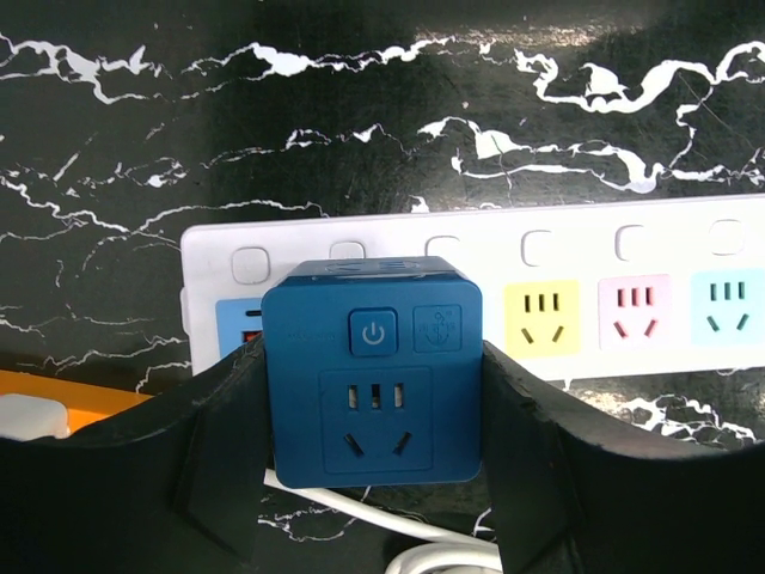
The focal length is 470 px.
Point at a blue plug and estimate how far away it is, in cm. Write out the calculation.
Position in the image: (373, 341)
Opposite edges: (268, 376), (479, 368)
Apparent span = √((479 − 268)² + (376 − 368)²) = 211 px
Real span ≈ 5.7 cm
Distance from the camera = focal length × real span / apparent span = 470 × 5.7 / 211 = 12.7 cm
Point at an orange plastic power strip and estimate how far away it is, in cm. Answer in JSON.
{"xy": [89, 403], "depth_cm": 21.4}
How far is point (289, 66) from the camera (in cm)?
22.4
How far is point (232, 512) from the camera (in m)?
0.099
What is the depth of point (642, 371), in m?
0.209
